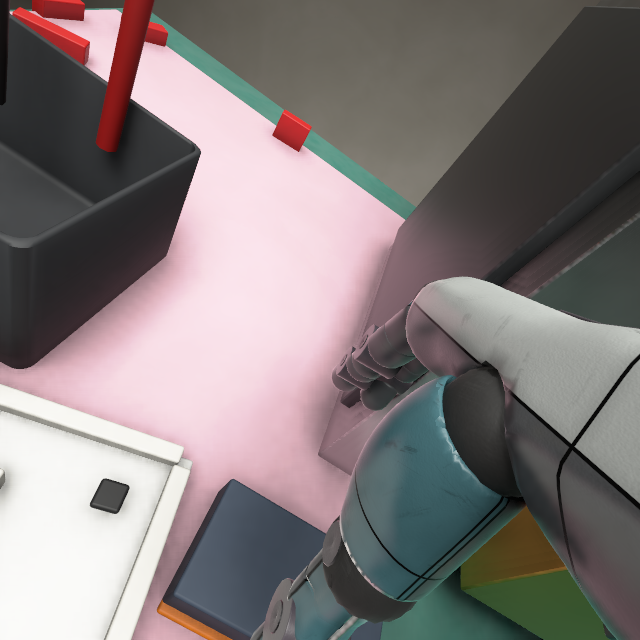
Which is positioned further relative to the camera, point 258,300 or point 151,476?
point 258,300

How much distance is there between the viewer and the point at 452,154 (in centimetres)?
192.2

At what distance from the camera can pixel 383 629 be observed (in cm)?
28.1

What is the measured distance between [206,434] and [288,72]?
206.5cm

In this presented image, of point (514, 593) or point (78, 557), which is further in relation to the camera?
point (514, 593)

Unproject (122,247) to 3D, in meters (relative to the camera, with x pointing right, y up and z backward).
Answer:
(-0.139, 0.051, -0.280)

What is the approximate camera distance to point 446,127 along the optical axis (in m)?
1.861

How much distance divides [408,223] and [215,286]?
28.3 centimetres

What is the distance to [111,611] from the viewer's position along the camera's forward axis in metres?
0.207

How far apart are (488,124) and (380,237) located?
21.4 cm

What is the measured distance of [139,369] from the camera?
0.301m

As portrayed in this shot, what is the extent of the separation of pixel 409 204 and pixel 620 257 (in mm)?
633

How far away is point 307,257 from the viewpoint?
49.4 centimetres

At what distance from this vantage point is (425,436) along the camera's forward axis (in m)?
0.093

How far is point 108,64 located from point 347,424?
565mm

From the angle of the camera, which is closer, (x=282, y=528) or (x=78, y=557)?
(x=78, y=557)

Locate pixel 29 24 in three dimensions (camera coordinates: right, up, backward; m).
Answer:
(-0.338, 0.344, -0.463)

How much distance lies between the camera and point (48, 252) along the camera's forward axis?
20.4 centimetres

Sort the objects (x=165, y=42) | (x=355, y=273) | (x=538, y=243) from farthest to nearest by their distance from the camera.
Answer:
(x=165, y=42) > (x=355, y=273) > (x=538, y=243)

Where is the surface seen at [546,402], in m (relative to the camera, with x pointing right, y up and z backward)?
(0.044, -0.016, -0.077)

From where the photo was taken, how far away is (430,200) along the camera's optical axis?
49.6cm

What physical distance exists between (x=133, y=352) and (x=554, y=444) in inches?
11.83

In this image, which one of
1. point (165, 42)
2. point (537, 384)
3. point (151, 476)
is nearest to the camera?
point (537, 384)
